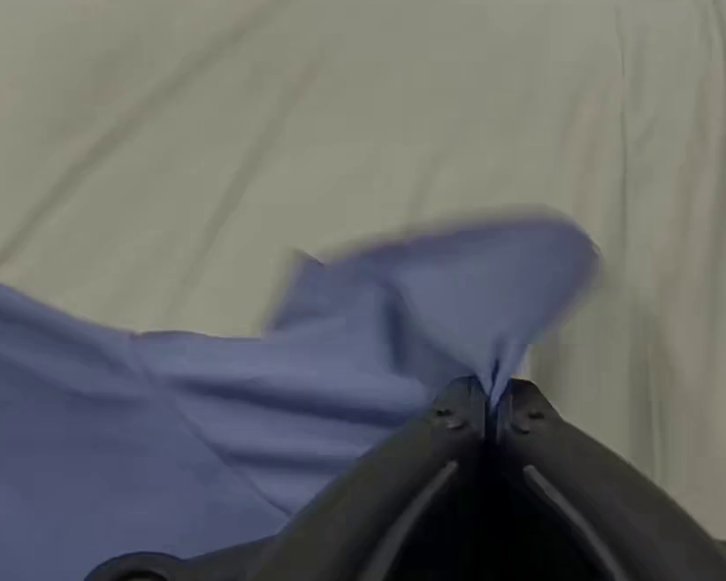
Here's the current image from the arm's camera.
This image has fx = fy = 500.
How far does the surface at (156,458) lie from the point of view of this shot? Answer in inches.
Around 8.2 inches
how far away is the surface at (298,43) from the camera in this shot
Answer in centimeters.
Around 41.5 centimeters
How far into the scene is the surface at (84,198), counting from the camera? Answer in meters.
Around 0.351 meters
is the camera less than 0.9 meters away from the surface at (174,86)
Yes
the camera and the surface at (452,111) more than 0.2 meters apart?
Yes
